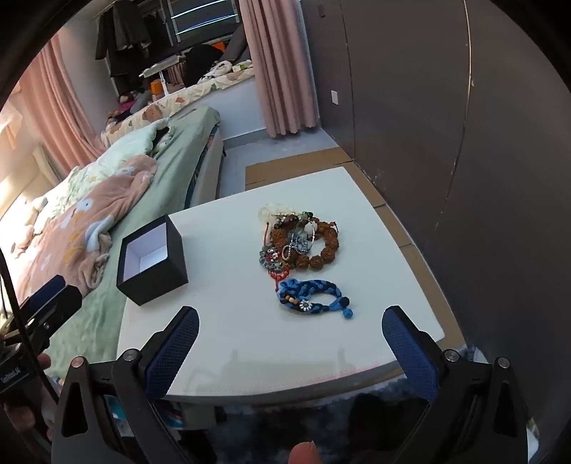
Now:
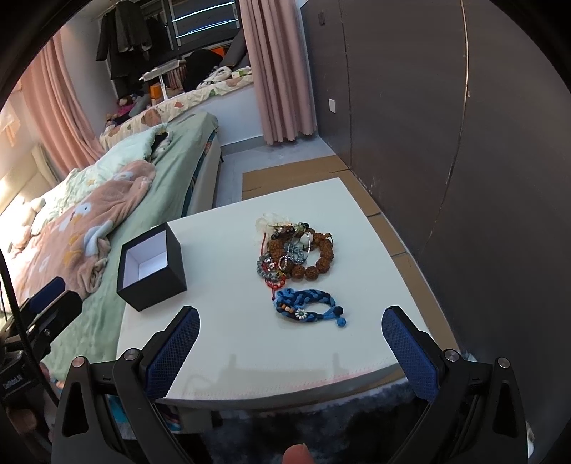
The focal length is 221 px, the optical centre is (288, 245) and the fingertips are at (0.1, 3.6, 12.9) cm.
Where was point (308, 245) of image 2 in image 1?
[312, 234]
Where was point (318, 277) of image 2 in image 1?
[323, 266]
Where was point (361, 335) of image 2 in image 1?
[367, 328]
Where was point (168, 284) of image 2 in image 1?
[169, 276]
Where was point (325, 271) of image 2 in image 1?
[330, 261]
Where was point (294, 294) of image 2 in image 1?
[298, 284]
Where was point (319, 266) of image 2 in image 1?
[324, 256]
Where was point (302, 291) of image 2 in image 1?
[306, 281]
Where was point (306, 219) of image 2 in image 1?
[309, 209]
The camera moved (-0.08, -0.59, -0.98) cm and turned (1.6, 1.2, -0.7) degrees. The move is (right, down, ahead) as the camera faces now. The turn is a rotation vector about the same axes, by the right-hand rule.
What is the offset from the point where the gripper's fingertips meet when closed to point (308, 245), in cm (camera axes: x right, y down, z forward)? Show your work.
In image 1: (312, 234)
Lens distortion: small
With the camera's turn undone = (312, 234) rotated by (-1.6, -1.2, 0.7) degrees = (307, 240)
Parallax in y = 240 - 245 = -5 px, too small to triangulate
Depth by eye ≈ 31.9 cm
Right of the camera = (x - centre x) * depth / focal length = (308 - 288) * 31.9 / 221 = 2.9 cm
Down from the camera = (y - centre y) * depth / focal length = (245 - 245) * 31.9 / 221 = 0.0 cm
From the fingertips = (right, down, depth) - fingertips = (2.9, 0.0, 31.9) - (0.1, 3.6, 12.9) = (2.8, -3.6, 19.0) cm
Is that point where the fingertips would close? no
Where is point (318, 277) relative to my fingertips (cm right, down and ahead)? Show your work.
In image 1: (323, 266)
Lens distortion: small
With the camera's turn undone = (323, 266) rotated by (-1.6, -1.2, 0.7) degrees = (318, 273)
Parallax in y = 273 - 277 = -4 px, too small to triangulate
Depth by eye ≈ 29.2 cm
Right of the camera = (x - centre x) * depth / focal length = (318 - 288) * 29.2 / 221 = 4.0 cm
Down from the camera = (y - centre y) * depth / focal length = (277 - 245) * 29.2 / 221 = 4.2 cm
From the fingertips = (right, down, depth) - fingertips = (4.0, 4.2, 29.2) - (0.1, 3.6, 12.9) = (3.9, 0.6, 16.3) cm
Is that point where the fingertips would close? no
